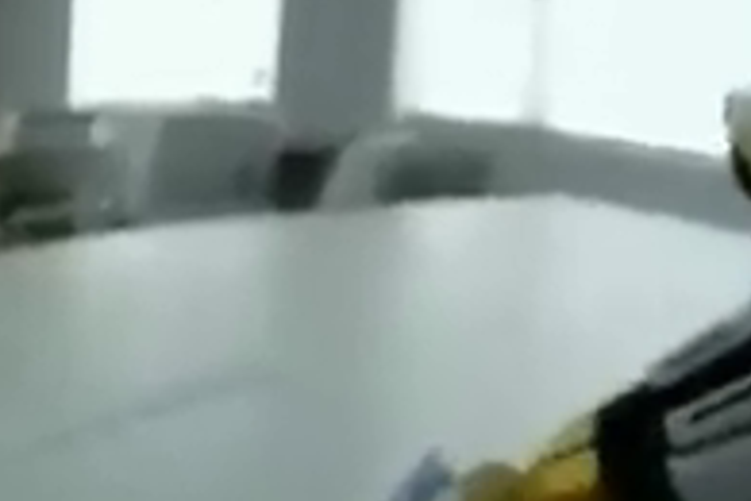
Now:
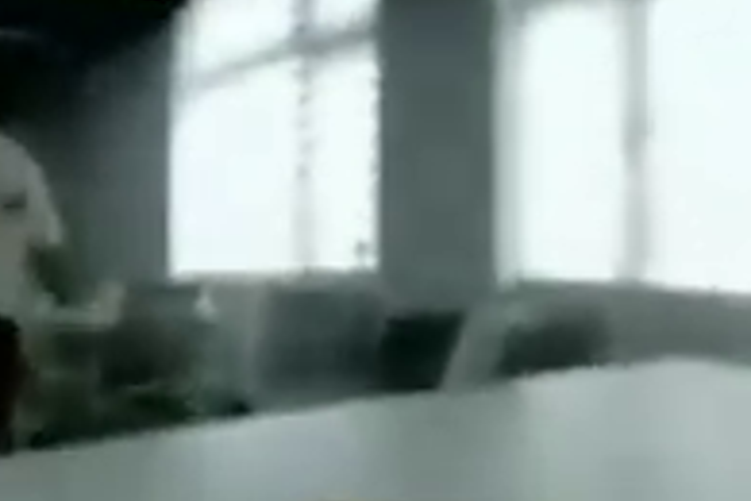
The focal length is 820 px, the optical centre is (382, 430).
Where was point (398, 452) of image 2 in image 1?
[275, 267]
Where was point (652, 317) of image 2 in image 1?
[546, 158]
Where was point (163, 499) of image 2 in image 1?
[43, 307]
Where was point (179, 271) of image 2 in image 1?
[76, 100]
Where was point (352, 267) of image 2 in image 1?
[249, 97]
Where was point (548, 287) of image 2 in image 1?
[446, 123]
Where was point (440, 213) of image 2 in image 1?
[342, 46]
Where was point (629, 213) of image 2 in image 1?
[535, 57]
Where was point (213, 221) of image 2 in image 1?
[114, 50]
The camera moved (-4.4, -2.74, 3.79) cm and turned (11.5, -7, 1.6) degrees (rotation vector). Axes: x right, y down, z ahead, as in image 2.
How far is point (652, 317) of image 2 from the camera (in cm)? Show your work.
Match in image 1: (546, 158)
Lens distortion: too large to triangulate
Depth by eye ≈ 257.9 cm
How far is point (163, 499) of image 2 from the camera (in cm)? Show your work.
Match in image 1: (43, 307)
Lens distortion: too large to triangulate
Depth by eye ≈ 77.7 cm
